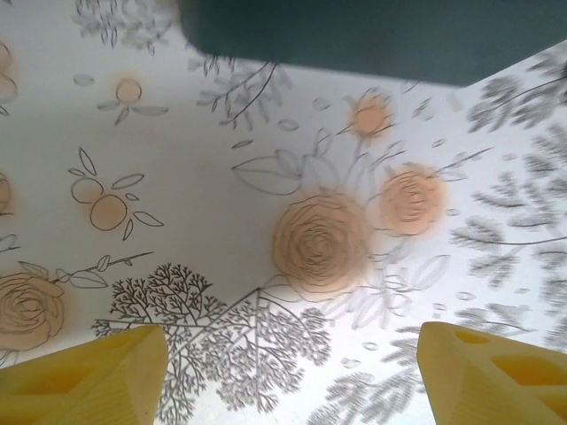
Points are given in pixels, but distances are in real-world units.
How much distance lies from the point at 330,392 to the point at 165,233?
3.52 inches

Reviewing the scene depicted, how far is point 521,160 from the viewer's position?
0.153m

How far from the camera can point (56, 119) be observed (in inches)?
4.50

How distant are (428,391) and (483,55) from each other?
0.354 ft

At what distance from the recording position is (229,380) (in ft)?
0.420

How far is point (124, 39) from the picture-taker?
0.118 meters

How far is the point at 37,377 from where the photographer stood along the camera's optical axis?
0.221 feet

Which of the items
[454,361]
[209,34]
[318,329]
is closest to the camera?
[454,361]

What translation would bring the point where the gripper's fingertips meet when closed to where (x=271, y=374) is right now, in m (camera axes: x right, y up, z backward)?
(-0.008, -0.027, -0.038)

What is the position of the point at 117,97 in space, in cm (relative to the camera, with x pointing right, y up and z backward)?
(-5.8, 4.0, -11.8)

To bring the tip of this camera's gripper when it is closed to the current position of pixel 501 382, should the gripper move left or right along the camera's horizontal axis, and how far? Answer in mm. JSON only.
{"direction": "right", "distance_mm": 37}

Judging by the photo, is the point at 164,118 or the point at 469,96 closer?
the point at 164,118

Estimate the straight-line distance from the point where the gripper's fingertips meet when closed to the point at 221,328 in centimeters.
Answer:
4.3

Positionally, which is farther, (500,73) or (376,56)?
(500,73)

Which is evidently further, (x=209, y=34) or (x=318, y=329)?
(x=318, y=329)

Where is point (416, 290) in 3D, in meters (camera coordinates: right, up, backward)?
(0.054, -0.032, -0.143)

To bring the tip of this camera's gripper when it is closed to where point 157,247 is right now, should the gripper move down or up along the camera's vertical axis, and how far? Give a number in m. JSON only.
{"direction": "up", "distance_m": 0.022}

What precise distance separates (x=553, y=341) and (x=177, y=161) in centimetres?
18.3

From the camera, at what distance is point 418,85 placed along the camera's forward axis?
0.141 metres

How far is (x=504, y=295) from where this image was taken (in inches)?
6.00

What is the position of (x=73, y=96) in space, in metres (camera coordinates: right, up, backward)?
(-0.072, 0.039, -0.115)

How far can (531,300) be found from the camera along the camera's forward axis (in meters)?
0.155

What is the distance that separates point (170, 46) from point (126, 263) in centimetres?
7.8

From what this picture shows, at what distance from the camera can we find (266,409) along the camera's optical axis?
0.131 metres

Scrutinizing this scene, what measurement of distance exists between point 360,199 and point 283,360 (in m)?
0.069

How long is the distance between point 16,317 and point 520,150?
20.8 cm

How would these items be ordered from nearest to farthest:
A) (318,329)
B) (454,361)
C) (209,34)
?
1. (454,361)
2. (209,34)
3. (318,329)
